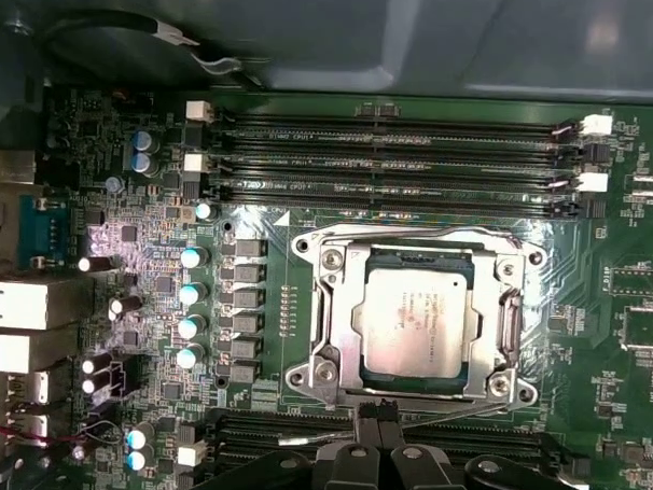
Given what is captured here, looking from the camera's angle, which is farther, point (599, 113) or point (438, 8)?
point (599, 113)

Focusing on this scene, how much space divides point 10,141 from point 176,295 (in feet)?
0.286

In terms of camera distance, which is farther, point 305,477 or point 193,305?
point 193,305

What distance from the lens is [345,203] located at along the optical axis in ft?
0.575

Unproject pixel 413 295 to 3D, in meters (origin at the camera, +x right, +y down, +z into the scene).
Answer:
(0.034, 0.020, 0.167)

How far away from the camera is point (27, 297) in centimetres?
15.6

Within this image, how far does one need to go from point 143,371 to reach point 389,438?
115 mm

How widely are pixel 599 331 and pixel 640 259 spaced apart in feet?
0.109

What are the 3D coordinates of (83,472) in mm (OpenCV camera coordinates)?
(-108, 101, 188)

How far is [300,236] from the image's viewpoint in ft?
0.579

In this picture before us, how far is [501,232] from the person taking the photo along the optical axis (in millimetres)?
168

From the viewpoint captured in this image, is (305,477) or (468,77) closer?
(305,477)

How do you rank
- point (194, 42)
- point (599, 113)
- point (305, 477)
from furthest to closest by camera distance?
point (599, 113) → point (194, 42) → point (305, 477)

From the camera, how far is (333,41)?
0.466 ft

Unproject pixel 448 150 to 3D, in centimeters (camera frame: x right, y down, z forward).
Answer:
(4.9, -3.8, 17.1)

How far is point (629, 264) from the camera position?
16.8 cm

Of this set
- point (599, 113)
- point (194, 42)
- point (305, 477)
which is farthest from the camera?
point (599, 113)

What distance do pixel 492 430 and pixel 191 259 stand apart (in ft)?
0.467

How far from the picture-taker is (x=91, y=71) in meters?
0.152

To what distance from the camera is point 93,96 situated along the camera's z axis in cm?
18.4

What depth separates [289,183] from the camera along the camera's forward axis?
0.581 feet

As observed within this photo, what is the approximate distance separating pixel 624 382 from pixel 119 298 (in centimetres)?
21.0

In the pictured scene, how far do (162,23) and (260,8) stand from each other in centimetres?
3.3
